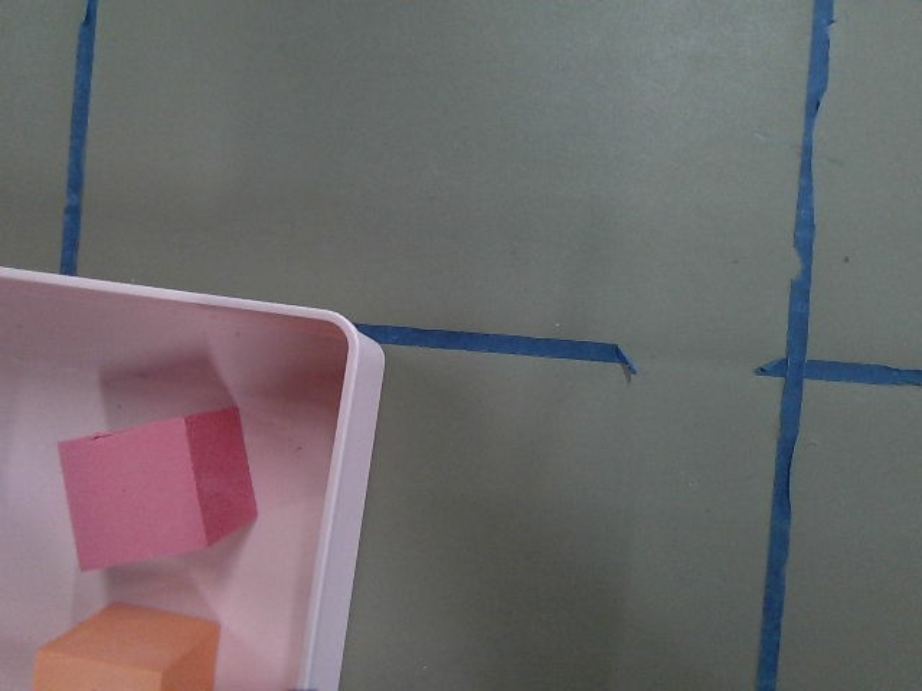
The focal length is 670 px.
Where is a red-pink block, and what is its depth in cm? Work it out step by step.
Position in the image: (157, 487)
Edges: (146, 425), (173, 556)
Apparent span = sqrt((173 - 146)^2 + (556 - 425)^2) = 134 px
True span: about 6.1 cm
Distance from the camera = focal length * true span / apparent span = 670 * 6.1 / 134 = 30.5 cm
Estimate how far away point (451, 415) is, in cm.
35.7
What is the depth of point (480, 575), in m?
0.354
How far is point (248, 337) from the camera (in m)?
0.365
